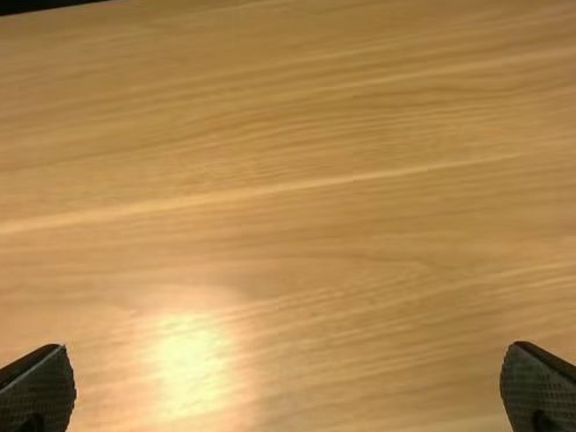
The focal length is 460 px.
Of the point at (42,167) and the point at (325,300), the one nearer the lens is the point at (325,300).
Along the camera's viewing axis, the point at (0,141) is 0.367 meters out.
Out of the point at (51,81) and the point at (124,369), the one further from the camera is the point at (51,81).
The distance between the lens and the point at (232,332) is 0.237 meters.
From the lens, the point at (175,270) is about 0.266 meters away.
